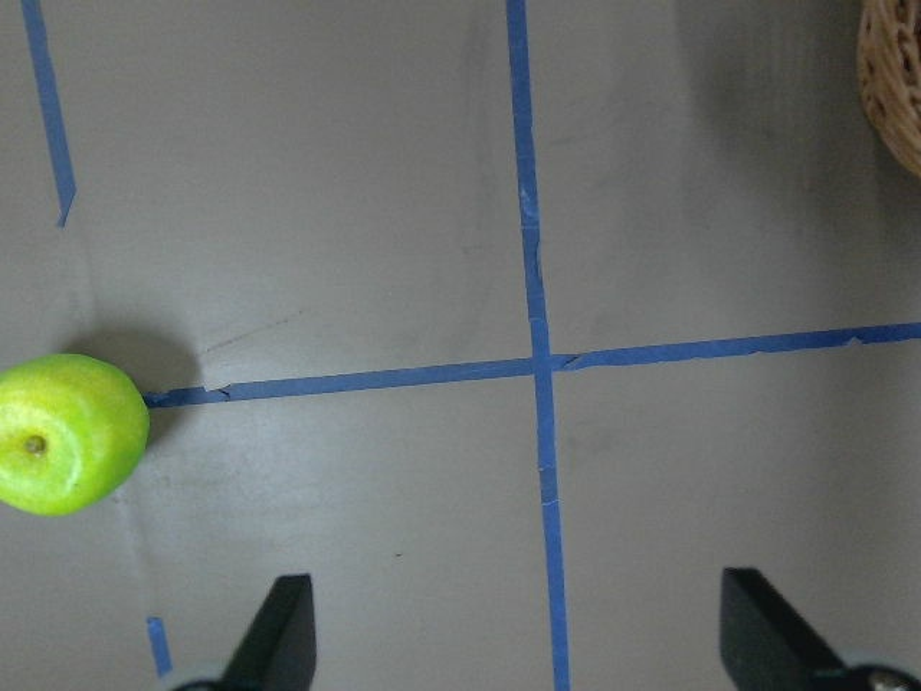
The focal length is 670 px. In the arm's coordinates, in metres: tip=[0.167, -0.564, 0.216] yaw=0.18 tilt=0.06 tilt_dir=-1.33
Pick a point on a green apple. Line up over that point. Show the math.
Green apple: at (75, 421)
Going straight down, the gripper lands at: (484, 391)
Offset right in the picture: about -0.196 m
Offset up in the picture: about 0.002 m
Picture right, in the arm's axes = (cos(yaw), sin(yaw)) = (cos(0.18), sin(0.18)) = (0.984, 0.179)
Picture up, in the arm's axes = (-sin(yaw), cos(yaw)) = (-0.179, 0.984)
Move = offset right * picture right + offset up * picture up = -0.196 * (0.984, 0.179) + 0.002 * (-0.179, 0.984) = (-0.193, -0.033) m
Target = tip + move = (0.167, -0.564) + (-0.193, -0.033) = (-0.026, -0.597) m
Length of the move = sqrt((-0.193)^2 + (-0.033)^2) = 0.196 m
Lined up already (within 0.02 m)? 0.196 >= 0.02, so no
